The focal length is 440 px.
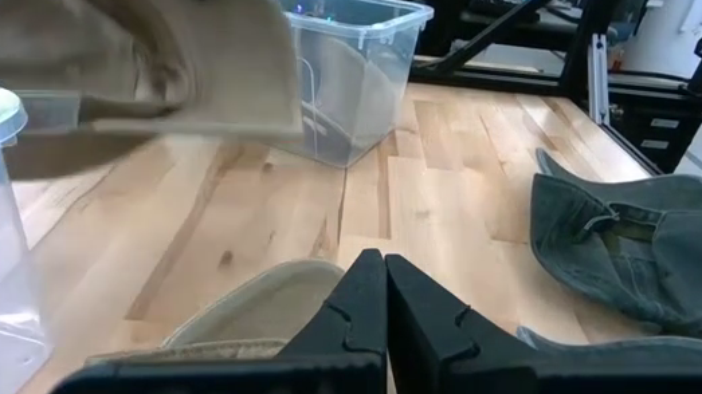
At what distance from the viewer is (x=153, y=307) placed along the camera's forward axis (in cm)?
29.5

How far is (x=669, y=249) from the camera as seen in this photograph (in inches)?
14.94

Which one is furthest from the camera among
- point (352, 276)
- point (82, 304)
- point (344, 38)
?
point (344, 38)

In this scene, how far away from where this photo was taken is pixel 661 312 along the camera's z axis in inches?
12.63

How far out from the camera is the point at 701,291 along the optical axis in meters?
0.350

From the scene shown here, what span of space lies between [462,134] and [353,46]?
0.228 m

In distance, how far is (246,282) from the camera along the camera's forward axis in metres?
0.312

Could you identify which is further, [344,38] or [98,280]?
[344,38]

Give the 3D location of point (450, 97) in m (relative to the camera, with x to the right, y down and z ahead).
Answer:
(0.167, -0.168, 0.731)

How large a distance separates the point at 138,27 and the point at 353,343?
1.025ft

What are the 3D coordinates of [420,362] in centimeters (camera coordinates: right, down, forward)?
(1.1, 2.7, 7.1)

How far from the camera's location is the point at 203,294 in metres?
0.309

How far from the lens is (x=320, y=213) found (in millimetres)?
399

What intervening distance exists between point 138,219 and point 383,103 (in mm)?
309

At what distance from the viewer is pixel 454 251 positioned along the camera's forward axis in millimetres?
374

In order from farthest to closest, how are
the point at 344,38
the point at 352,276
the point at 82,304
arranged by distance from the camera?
the point at 344,38
the point at 82,304
the point at 352,276

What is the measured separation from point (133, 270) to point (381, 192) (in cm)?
23.5

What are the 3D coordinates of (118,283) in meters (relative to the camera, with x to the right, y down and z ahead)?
(-0.166, 0.062, 0.308)

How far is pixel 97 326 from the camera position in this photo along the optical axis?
0.914 ft

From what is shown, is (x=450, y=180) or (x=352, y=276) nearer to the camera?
(x=352, y=276)

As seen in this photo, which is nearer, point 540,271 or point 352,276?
point 352,276

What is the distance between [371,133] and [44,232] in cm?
35.1

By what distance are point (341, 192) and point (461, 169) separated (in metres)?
0.157
